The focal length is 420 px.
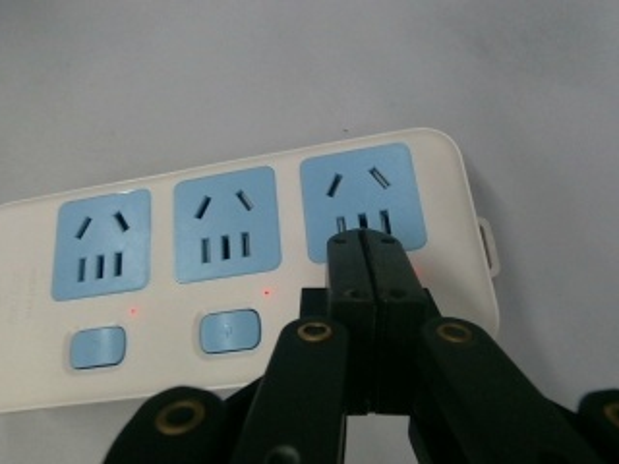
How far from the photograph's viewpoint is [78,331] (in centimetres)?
12.9

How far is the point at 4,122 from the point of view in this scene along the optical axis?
0.665 feet

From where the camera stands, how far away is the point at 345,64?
0.575ft

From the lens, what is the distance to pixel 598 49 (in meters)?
0.156

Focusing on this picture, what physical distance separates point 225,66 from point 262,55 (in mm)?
17

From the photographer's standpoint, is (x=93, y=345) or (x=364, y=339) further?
(x=93, y=345)

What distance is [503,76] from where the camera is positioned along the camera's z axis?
160mm

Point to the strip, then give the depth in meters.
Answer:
(12, 290), 0.138 meters

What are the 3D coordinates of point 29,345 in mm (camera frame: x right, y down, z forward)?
(-87, 35, 131)

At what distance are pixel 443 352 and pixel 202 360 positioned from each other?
0.258 feet

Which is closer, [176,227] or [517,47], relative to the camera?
[176,227]

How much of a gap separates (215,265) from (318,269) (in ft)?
0.102

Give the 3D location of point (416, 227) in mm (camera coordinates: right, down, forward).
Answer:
(31, -1, 119)

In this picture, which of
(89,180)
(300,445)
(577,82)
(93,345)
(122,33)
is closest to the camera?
(300,445)

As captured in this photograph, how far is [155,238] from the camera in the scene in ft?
0.438

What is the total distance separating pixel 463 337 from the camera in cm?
6.5

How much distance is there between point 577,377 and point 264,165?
116 mm

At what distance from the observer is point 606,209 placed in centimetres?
13.8
